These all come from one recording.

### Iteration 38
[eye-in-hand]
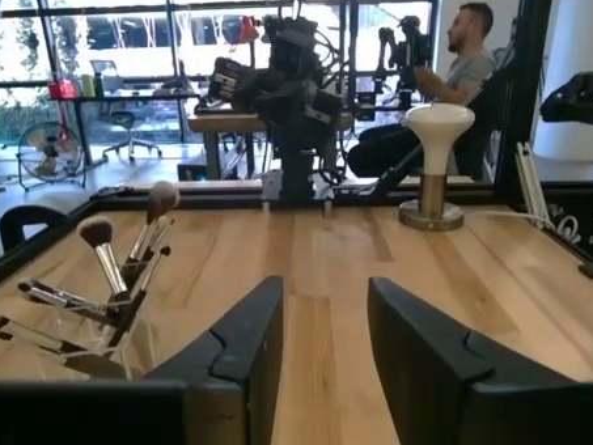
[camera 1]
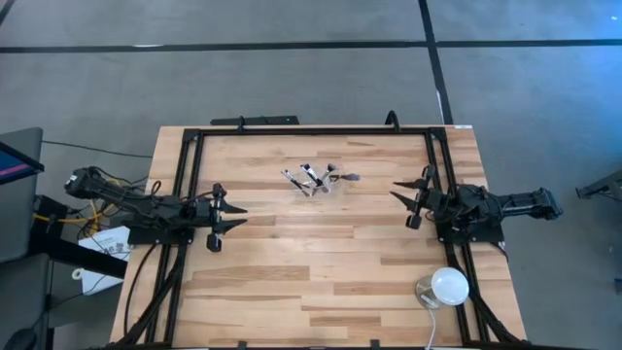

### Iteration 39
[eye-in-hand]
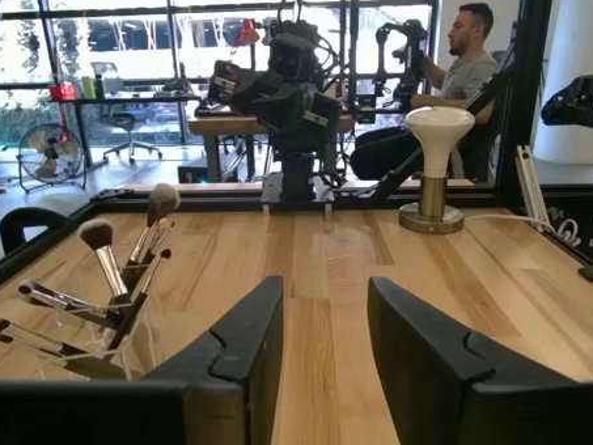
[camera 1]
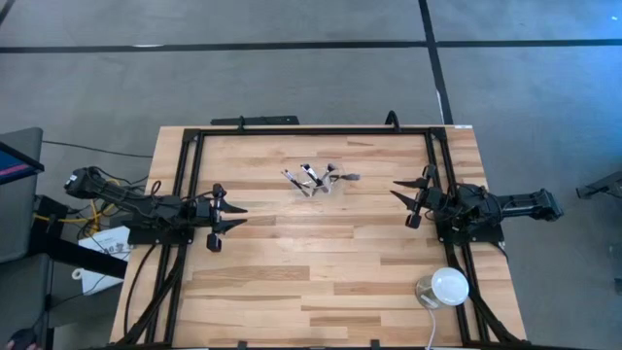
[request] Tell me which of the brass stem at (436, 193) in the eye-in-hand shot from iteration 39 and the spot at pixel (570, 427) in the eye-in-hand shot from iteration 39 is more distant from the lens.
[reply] the brass stem at (436, 193) in the eye-in-hand shot from iteration 39
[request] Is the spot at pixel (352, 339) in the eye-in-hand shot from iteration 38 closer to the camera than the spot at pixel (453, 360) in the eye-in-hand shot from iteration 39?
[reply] no
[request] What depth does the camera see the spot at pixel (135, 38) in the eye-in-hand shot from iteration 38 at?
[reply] approx. 358.5 cm
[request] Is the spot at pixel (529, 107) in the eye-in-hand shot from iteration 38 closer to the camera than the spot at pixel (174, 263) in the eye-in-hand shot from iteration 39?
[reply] no
